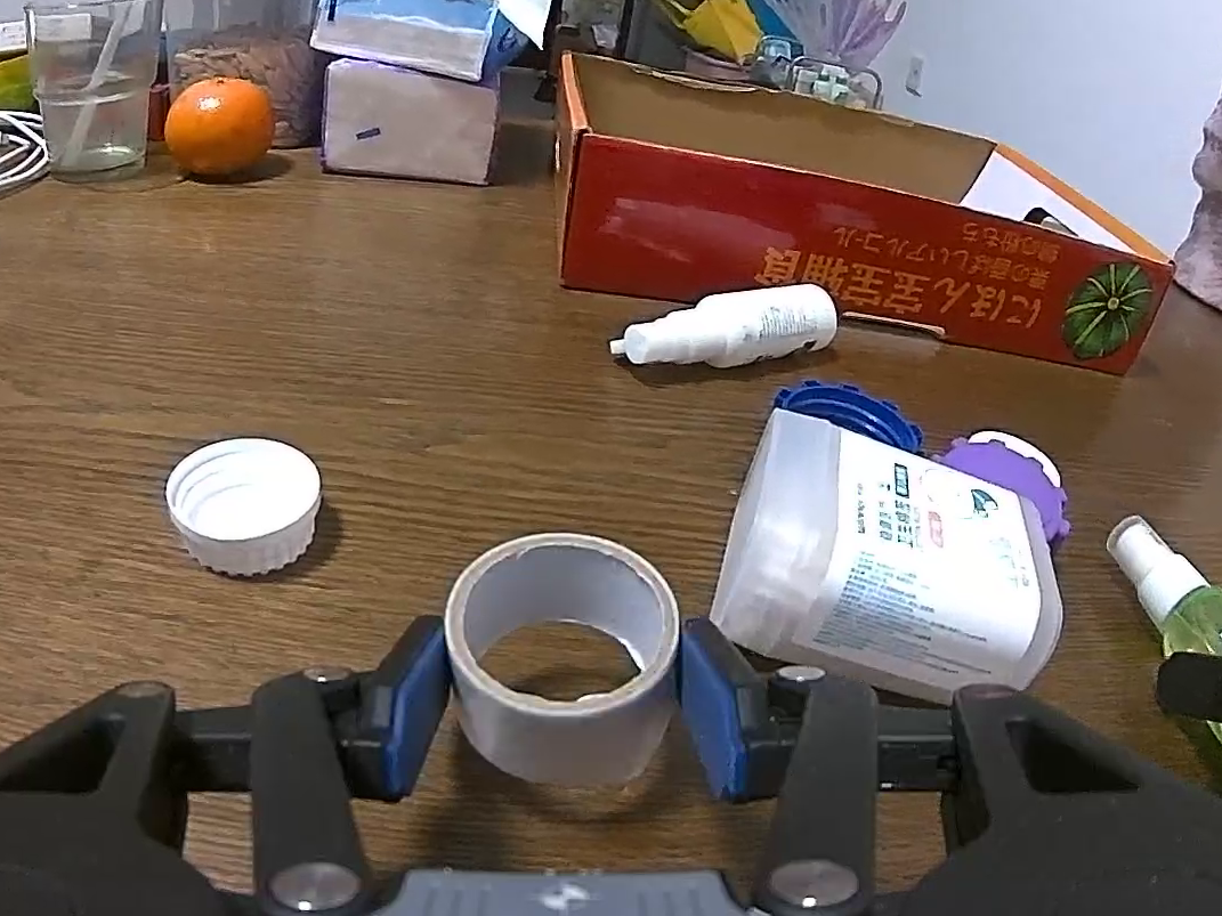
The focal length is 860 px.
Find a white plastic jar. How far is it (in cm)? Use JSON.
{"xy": [891, 568], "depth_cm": 18.4}
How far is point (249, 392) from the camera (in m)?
0.279
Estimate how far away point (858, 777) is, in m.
0.076
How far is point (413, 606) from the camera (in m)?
0.212
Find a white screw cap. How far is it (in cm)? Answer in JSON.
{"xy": [244, 504], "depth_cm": 21.0}
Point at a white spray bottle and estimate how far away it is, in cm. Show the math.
Position in the image: (731, 331)
Opposite edges: (719, 293), (729, 368)
Size in pixels = sqrt((729 - 719)^2 + (368 - 293)^2) = 76 px
True size ≈ 2.9 cm
Depth = focal length * true size / size in pixels = 860 * 2.9 / 76 = 32.8 cm
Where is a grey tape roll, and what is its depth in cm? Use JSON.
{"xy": [560, 659], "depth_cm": 20.3}
